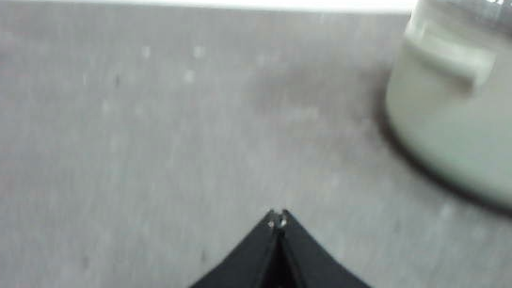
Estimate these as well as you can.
TCP to the pot near (483,113) along tool axis = 0.183 meters
sideways move to the pot near (483,113) = right by 0.149 meters
